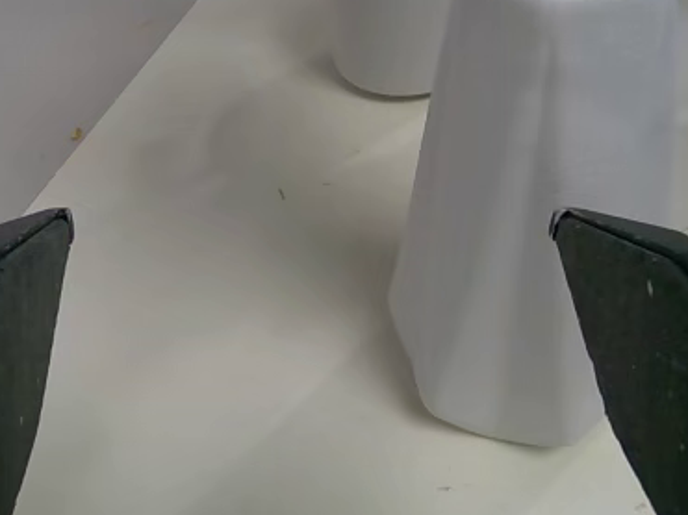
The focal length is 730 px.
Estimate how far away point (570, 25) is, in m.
0.134
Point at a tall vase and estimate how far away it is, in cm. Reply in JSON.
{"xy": [551, 100], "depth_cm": 14.3}
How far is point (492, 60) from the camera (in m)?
0.144
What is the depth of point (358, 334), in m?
0.242
